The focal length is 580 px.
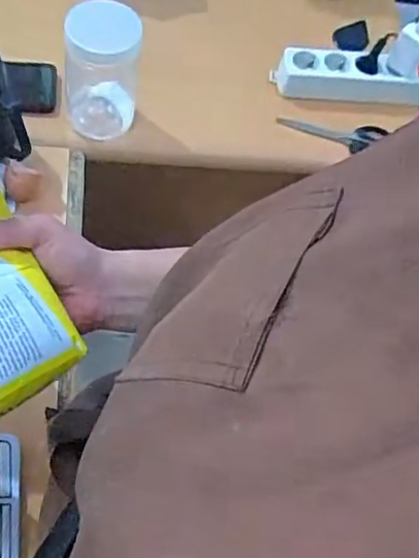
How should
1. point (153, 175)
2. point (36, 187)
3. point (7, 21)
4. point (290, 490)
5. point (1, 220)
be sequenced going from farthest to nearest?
1. point (7, 21)
2. point (153, 175)
3. point (36, 187)
4. point (1, 220)
5. point (290, 490)

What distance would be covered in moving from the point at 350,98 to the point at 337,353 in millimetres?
777

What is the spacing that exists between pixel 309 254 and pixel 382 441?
7.8 centimetres

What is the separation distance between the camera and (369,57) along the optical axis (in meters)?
0.916

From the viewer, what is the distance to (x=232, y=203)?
0.906m

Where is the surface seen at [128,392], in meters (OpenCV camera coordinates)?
(-0.038, 0.053, 0.261)

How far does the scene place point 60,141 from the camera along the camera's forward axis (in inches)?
30.83

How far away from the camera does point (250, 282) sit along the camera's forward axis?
243 millimetres

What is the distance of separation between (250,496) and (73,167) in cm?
64.9

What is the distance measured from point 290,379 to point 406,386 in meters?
0.038

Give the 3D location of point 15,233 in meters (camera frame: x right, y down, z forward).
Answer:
(-0.129, -0.028, 0.380)

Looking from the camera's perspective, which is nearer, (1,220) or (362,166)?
(362,166)

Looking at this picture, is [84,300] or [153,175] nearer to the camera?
[84,300]

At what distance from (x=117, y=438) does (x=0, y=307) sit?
133mm

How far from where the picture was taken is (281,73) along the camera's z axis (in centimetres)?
90.8

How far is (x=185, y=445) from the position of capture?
0.704 feet

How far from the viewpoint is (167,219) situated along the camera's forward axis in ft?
2.990

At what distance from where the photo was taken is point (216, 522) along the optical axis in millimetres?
191

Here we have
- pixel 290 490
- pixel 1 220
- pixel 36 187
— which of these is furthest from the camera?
pixel 36 187

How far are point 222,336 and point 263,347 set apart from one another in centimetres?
2.0

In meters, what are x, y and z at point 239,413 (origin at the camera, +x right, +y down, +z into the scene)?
(0.011, 0.050, 0.210)

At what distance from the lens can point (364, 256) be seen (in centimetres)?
22.0

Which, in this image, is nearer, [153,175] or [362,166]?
[362,166]
